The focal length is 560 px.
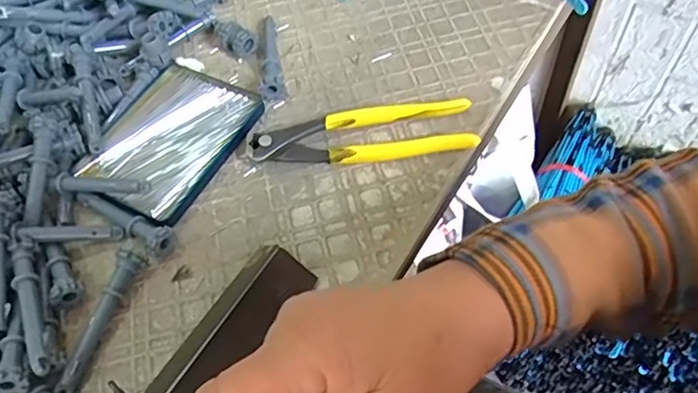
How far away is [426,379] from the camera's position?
0.19m

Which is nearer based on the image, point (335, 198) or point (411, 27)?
point (335, 198)

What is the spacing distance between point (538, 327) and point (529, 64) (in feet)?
0.96

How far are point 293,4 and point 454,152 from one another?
0.22 m

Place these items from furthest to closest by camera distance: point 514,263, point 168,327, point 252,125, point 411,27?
point 411,27
point 252,125
point 168,327
point 514,263

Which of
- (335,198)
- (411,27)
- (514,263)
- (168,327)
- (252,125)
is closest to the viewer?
(514,263)

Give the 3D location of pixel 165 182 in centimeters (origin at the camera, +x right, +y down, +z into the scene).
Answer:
(-13.4, -1.0, 41.3)

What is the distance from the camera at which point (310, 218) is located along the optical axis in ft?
1.28

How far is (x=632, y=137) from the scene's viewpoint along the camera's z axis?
90.7cm

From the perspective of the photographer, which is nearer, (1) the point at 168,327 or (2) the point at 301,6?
(1) the point at 168,327

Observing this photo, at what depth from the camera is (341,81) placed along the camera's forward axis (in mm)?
461

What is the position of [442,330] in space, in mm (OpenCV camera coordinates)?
(33, 48, 201)

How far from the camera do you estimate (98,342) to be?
354 mm

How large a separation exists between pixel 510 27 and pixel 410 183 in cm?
17.9

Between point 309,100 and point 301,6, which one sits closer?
point 309,100

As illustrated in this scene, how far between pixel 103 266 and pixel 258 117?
158 millimetres

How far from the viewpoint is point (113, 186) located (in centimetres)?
39.3

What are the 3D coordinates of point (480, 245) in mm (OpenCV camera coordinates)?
(56, 21, 241)

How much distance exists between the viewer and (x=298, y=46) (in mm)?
488

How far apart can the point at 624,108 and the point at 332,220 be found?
670 millimetres

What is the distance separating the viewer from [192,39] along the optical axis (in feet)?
1.64

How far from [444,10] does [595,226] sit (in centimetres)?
31.1

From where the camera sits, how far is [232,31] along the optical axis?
0.47 m
